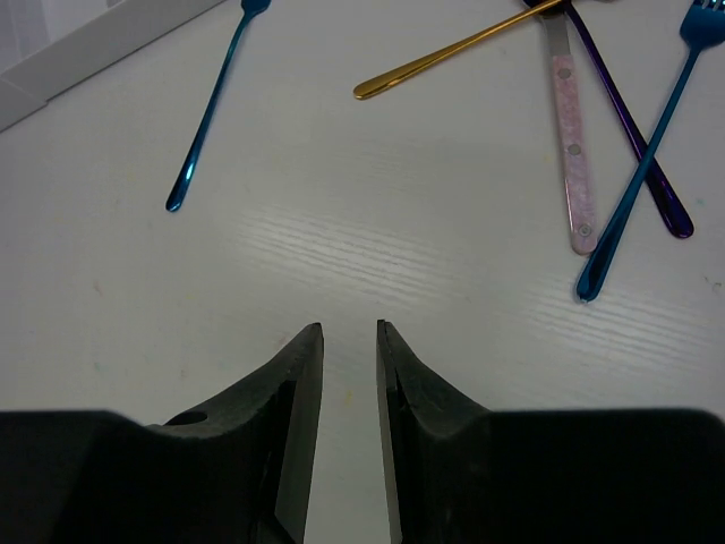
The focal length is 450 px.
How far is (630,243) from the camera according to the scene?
0.239m

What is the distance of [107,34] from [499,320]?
34.4cm

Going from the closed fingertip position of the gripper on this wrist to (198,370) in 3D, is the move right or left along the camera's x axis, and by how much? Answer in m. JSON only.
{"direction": "left", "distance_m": 0.103}

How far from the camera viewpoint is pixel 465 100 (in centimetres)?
27.6

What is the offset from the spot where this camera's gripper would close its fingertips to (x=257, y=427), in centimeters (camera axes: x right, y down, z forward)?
(-1.1, 0.4, -8.1)

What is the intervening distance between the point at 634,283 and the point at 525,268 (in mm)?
56

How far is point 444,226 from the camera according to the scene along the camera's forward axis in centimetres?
26.6

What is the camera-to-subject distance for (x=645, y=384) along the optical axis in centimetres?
22.6

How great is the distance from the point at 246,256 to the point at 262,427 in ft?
0.779

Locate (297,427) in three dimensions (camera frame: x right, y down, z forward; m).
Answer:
(-0.015, 0.034, 0.099)

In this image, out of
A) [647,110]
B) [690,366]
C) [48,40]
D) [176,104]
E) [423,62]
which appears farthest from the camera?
[48,40]

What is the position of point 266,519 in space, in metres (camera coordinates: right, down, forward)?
(-0.016, 0.039, 0.072)

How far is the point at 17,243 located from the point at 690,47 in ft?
1.563

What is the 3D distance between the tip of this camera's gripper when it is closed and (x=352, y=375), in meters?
0.123

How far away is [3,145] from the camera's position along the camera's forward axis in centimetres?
36.9

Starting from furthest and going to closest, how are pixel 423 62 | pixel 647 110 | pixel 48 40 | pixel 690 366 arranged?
pixel 48 40
pixel 423 62
pixel 647 110
pixel 690 366

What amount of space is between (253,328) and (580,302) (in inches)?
7.65

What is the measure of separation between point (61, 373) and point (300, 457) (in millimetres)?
293

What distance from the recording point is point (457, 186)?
0.880 ft

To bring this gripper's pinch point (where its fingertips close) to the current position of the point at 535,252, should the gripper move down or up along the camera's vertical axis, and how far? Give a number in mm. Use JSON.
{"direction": "up", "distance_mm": 32}

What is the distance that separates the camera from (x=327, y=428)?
26.3cm

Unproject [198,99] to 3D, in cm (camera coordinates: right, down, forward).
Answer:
(-12.2, -13.0, 32.8)

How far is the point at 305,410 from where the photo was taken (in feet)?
0.364

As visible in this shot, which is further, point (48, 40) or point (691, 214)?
point (48, 40)

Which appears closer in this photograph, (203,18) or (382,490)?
(382,490)

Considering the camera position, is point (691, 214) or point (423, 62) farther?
point (423, 62)

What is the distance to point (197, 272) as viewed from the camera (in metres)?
0.304
